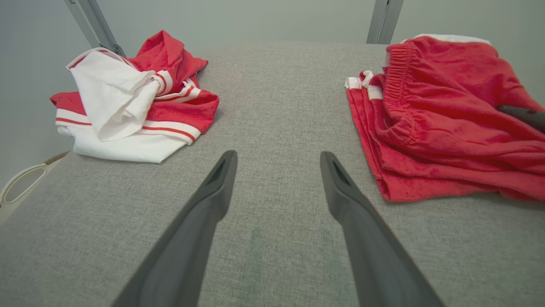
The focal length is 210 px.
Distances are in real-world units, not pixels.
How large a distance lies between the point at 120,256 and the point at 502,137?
29.1 cm

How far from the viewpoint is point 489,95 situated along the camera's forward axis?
174mm

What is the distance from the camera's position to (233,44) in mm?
401

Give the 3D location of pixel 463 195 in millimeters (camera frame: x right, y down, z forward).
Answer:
(142, 36, 151)

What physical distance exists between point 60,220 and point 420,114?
0.999ft

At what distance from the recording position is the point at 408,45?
0.177 meters

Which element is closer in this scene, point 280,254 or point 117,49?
point 280,254

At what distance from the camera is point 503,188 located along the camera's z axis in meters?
0.142

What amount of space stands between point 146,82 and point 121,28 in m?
0.823

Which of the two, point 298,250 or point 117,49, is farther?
point 117,49

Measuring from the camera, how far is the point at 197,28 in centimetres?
73.2

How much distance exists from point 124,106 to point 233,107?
108 millimetres

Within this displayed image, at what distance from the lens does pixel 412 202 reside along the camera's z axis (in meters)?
0.151

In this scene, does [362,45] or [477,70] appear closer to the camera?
[477,70]

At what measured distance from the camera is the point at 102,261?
0.470 ft

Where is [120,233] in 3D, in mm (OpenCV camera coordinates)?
(-115, 64, 154)

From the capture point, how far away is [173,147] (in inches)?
7.76

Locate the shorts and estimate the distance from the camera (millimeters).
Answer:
(447, 115), 165 millimeters
